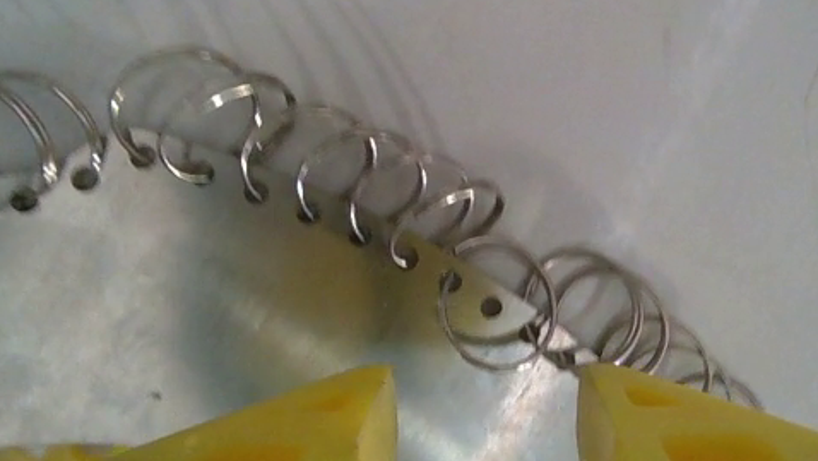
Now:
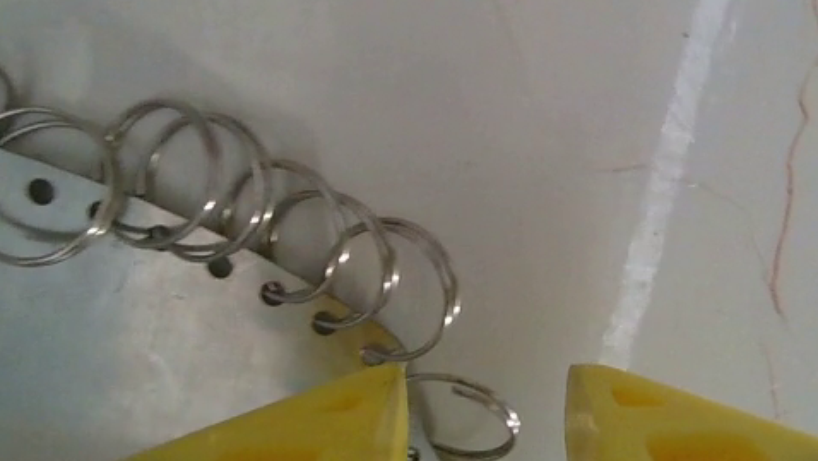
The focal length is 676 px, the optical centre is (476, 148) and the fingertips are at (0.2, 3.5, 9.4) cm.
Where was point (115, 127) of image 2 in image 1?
[544, 261]
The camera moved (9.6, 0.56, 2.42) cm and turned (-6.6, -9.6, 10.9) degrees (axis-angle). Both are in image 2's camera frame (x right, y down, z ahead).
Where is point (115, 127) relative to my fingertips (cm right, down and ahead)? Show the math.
In image 1: (544, 261)
Lens distortion: small
Corrected for the turn = (544, 261) rotated by (6.6, 9.6, -10.9) degrees = (673, 159)
Disparity in x = 673 - 115 = 558 px
Pixels from centre = 673 - 476 = 197 px
Depth = (focal length * move right - pixels from centre * move ahead) / disparity = (676 * 9.6 - 197 * 2.42) / 558 = (6489.6 - 476.74) / 558 = 6012.86 / 558 = 10.8 cm
Right of the camera = (x - centre x) * depth / focal length = (115 - 476) * 10.8 / 676 = -5.8 cm
Down from the camera = (y - centre y) * depth / focal length = (127 - 148) * 10.8 / 676 = -0.3 cm
From the fingertips = (right, down, depth) - fingertips = (-5.8, -0.3, 10.8) - (0.2, 3.5, 9.4) = (-6.0, -3.8, 1.4) cm
If I closed now, would that point be between the fingertips? no
